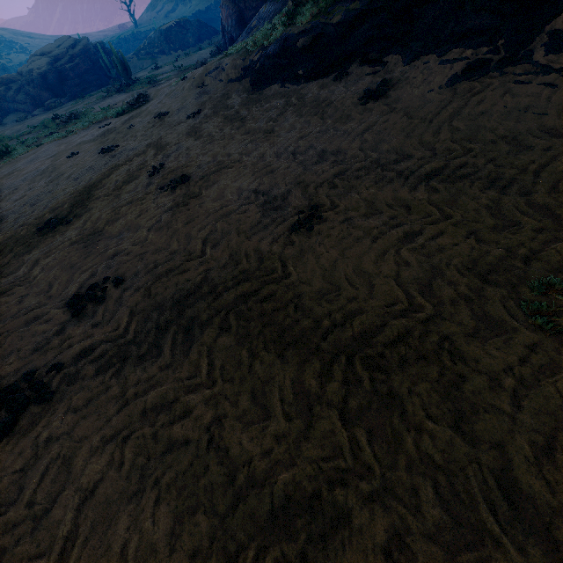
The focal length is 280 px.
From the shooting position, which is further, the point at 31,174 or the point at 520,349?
the point at 31,174

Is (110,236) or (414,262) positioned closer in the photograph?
(414,262)

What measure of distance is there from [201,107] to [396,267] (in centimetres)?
1022

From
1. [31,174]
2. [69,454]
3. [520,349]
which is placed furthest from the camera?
[31,174]

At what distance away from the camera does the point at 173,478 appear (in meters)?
2.04

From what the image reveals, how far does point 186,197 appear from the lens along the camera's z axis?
5.47 metres

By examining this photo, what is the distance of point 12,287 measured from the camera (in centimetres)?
469

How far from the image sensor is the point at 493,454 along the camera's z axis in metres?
1.72

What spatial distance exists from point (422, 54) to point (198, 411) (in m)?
7.51

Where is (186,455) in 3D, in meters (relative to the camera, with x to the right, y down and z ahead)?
(-0.72, 1.32, 2.13)

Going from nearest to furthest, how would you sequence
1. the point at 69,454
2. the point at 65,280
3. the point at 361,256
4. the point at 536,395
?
the point at 536,395 < the point at 69,454 < the point at 361,256 < the point at 65,280

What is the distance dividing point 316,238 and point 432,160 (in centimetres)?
216

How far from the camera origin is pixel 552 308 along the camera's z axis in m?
2.19

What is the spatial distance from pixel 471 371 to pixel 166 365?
2.65 meters

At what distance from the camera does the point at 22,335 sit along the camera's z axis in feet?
12.2

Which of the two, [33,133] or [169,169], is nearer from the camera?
[169,169]

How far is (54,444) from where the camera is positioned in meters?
2.42

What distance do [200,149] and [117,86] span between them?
24.6m

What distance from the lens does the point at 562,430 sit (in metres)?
1.72

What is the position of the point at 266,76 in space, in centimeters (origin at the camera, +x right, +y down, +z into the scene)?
(-53, -706, 967)

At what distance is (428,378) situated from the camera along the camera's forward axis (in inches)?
82.5

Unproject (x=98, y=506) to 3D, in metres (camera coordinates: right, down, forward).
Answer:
(-1.30, 1.60, 2.01)

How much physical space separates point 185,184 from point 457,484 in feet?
20.4
